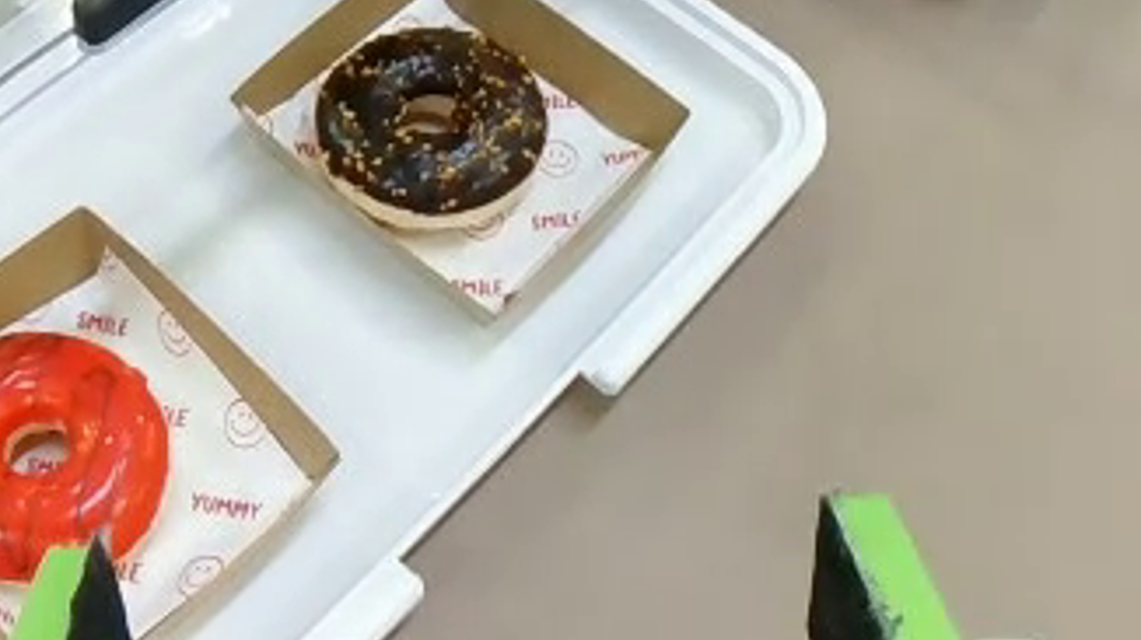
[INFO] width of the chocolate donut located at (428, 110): 9.2 cm
